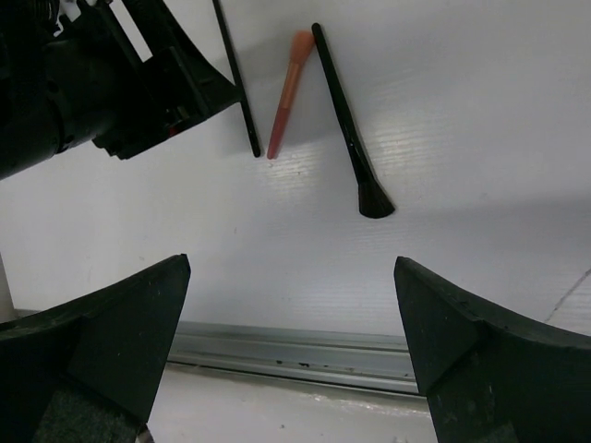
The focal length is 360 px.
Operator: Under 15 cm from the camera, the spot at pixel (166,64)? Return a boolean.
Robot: false
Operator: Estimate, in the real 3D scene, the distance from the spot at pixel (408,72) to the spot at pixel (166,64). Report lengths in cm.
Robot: 17.9 cm
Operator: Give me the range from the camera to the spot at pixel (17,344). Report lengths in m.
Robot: 0.062 m
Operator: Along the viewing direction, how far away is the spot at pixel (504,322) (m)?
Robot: 0.080 m
